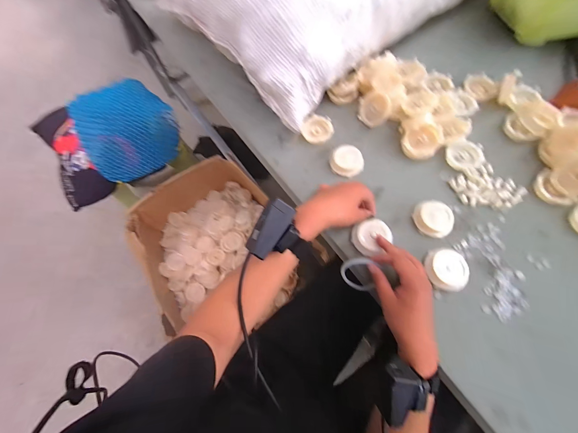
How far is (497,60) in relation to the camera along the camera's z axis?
54.1 cm

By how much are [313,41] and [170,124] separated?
0.636 m

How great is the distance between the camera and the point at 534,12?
0.463m

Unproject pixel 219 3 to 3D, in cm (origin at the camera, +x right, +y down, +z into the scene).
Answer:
(-10.6, -32.4, 36.9)

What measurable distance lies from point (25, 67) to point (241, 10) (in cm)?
239.8

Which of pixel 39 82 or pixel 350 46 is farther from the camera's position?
pixel 39 82

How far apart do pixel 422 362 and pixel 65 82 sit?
8.505ft

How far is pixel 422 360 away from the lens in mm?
278

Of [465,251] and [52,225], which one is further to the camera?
[52,225]

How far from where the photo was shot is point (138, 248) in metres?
0.763

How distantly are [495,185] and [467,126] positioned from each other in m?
0.110

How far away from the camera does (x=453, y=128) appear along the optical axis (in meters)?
0.414

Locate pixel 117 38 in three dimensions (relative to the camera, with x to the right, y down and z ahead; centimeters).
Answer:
(-128.2, -132.7, 181.2)

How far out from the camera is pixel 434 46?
600 mm

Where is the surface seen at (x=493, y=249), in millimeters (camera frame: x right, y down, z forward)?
(308, 49, 366)

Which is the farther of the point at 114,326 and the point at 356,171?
the point at 114,326

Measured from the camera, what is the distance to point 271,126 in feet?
1.528

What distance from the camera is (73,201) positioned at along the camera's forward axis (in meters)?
0.761

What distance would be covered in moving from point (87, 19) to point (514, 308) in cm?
269.4

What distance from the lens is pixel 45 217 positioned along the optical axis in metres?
1.294

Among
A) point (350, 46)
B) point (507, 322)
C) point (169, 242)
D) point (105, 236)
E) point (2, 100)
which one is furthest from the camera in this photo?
point (2, 100)

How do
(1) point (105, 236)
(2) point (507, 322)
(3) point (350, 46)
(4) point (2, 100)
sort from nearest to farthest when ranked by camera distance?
1. (2) point (507, 322)
2. (3) point (350, 46)
3. (1) point (105, 236)
4. (4) point (2, 100)

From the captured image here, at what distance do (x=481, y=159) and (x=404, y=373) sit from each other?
1.218 ft
